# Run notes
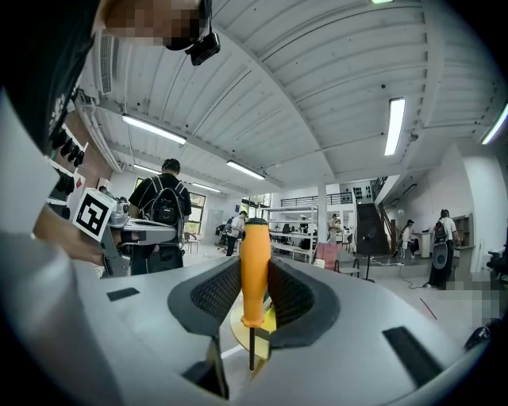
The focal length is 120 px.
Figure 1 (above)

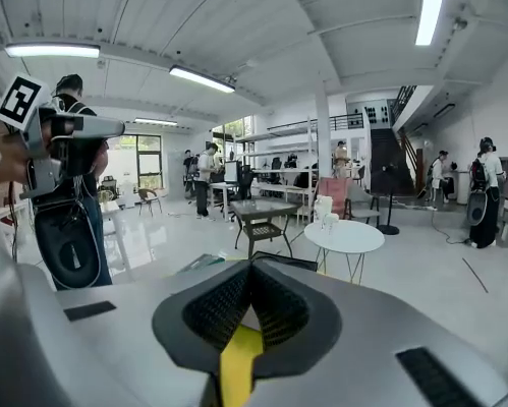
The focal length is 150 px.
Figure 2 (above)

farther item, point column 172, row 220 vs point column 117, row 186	Point column 117, row 186
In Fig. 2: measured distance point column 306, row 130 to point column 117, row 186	6.56 metres
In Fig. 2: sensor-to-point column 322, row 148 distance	2.91 metres
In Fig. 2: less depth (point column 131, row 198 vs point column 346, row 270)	Point column 346, row 270
